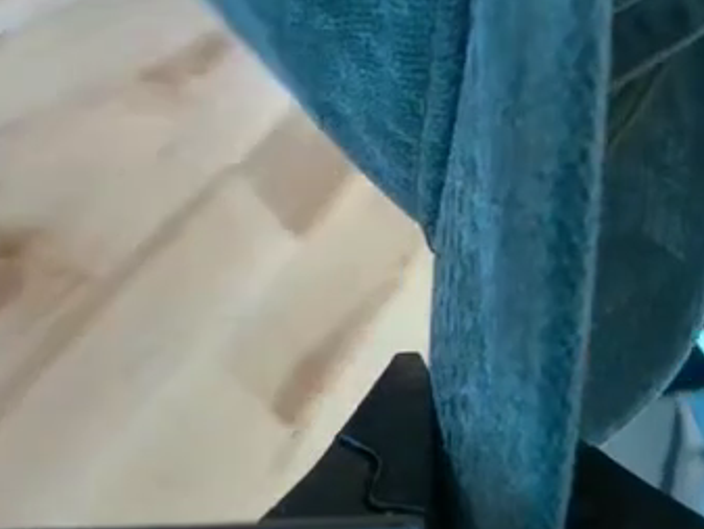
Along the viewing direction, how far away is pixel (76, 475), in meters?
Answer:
0.211 m
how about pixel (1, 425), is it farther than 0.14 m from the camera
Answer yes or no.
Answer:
yes
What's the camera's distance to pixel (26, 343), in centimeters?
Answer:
21.2 cm
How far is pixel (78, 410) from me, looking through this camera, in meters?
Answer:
0.217 m
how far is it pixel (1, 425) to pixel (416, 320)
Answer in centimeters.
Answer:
18.4 cm
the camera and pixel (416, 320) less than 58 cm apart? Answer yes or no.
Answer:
yes
